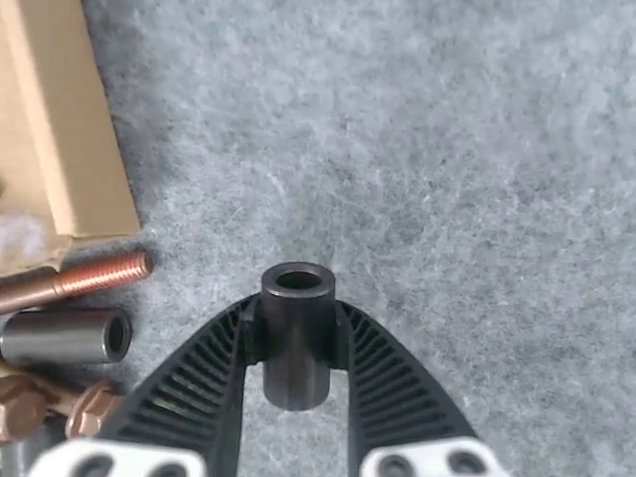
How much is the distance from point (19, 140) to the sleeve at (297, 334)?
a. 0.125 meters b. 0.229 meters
a
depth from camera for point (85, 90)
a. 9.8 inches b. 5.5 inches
b
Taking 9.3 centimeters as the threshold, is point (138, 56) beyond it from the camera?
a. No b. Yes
b
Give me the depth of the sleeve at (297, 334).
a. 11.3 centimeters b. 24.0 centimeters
a
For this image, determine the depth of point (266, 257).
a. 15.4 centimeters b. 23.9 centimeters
a
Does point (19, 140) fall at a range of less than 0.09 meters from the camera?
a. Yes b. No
b
